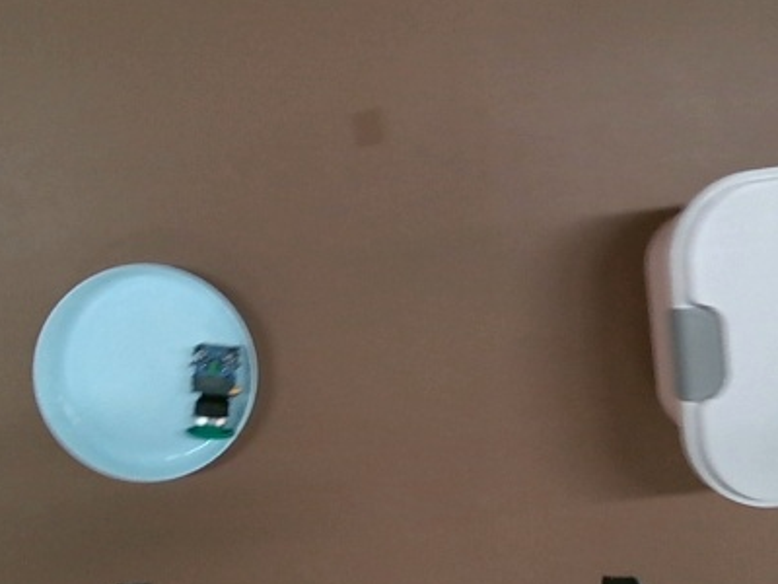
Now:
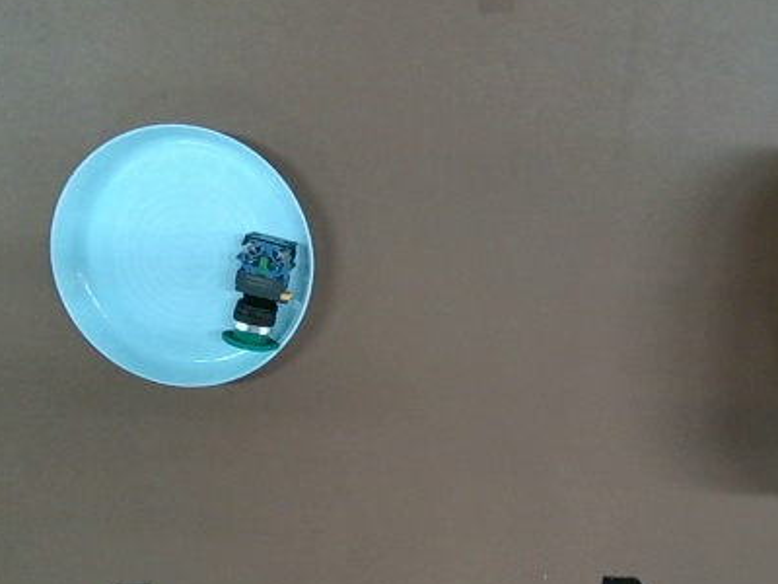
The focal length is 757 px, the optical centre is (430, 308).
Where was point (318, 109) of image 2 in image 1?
[242, 238]
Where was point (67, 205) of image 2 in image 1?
[44, 344]
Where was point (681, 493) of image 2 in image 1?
[590, 505]
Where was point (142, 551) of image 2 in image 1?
out of view
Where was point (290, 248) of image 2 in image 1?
[234, 351]
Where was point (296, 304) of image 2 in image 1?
[245, 396]
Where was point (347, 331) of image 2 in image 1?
[291, 413]
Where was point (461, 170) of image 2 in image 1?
[364, 268]
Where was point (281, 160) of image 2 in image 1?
[218, 282]
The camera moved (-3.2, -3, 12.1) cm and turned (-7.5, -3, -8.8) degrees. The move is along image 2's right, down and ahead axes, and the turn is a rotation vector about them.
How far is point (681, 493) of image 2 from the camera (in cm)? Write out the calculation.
In image 1: (590, 505)
Lens distortion: small
Corrected for the turn = (590, 505) rotated by (7.5, 3, 8.8) degrees = (603, 429)
Disparity in x = 603 - 681 = -78 px
Pixels from centre = 603 - 430 = 173 px
Depth = (focal length × move right - pixels from centre × move ahead) / disparity = (757 × (-3.2) - 173 × 12.1) / (-78) = (-2422.4 - 2093.3) / (-78) = -4515.7 / (-78) = 57.9 cm
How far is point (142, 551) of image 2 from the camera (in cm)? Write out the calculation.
In image 1: out of view, so can't triangulate
Depth by eye ≈ 59.7 cm
